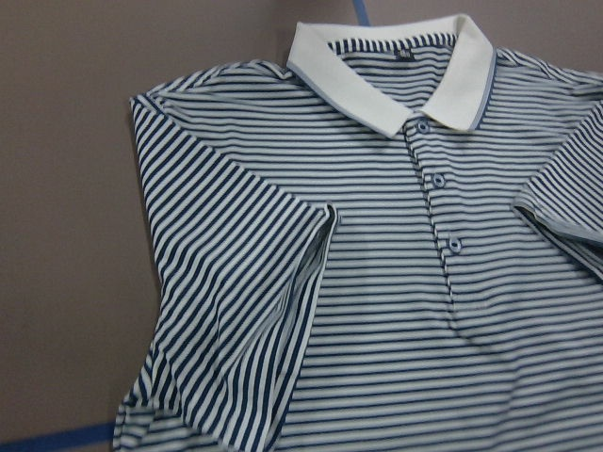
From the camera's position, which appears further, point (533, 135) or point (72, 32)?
point (533, 135)

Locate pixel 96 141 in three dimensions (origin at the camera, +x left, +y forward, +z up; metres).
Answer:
(0.138, 0.293, 0.058)

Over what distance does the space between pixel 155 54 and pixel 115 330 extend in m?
0.205

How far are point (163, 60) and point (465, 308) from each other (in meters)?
0.280

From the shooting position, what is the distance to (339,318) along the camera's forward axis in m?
0.277

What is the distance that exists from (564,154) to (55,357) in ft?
1.288

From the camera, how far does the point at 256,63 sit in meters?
0.329

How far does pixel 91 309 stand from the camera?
0.830ft

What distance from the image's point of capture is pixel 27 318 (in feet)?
0.804

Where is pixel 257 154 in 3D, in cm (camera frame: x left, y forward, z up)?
(3.1, 31.0, 5.2)

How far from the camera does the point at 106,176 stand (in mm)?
286

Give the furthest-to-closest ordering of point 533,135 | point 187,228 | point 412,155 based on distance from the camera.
point 533,135
point 412,155
point 187,228

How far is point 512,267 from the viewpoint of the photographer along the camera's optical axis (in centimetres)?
31.4

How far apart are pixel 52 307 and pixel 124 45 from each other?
19.7cm

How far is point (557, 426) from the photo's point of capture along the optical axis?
27.4 cm

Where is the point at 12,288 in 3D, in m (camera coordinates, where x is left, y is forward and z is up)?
(0.165, 0.249, -0.034)

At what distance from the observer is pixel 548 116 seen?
14.87 inches

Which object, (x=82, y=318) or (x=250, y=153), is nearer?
(x=82, y=318)

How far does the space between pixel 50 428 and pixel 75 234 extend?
4.30 inches

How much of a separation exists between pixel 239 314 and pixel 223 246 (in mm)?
44

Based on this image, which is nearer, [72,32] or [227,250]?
[227,250]

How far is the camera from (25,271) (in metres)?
0.254

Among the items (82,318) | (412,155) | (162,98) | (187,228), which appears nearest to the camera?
(82,318)
